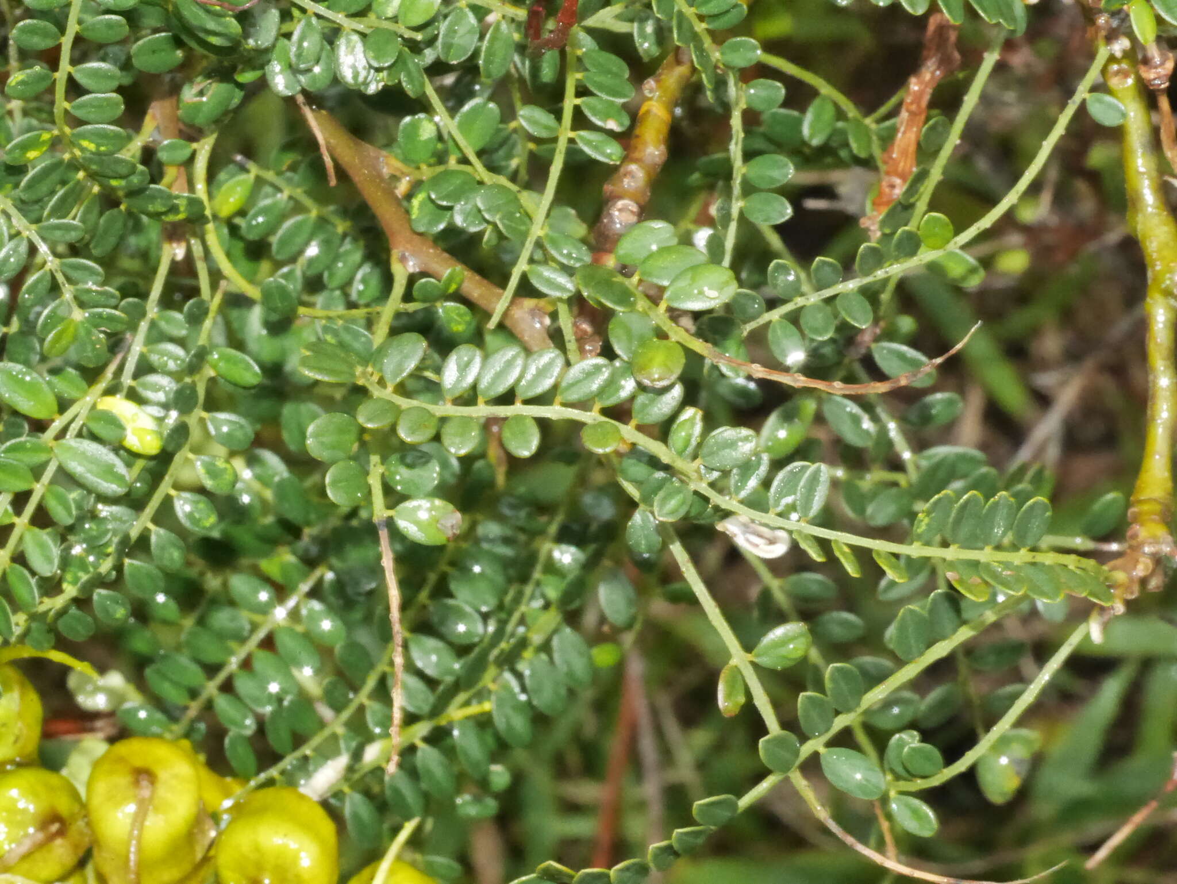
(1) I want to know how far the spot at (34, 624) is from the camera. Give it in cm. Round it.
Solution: Roughly 27 centimetres.
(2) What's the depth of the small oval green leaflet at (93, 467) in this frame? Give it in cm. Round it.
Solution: Looks like 26 centimetres.
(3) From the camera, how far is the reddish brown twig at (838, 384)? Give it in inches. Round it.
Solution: 10 inches from the camera.
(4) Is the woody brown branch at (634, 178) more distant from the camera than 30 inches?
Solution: No.
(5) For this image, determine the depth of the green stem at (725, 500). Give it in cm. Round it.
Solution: Close to 25 centimetres.
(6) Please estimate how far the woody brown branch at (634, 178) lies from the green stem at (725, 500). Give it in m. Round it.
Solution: Looks like 0.06 metres.
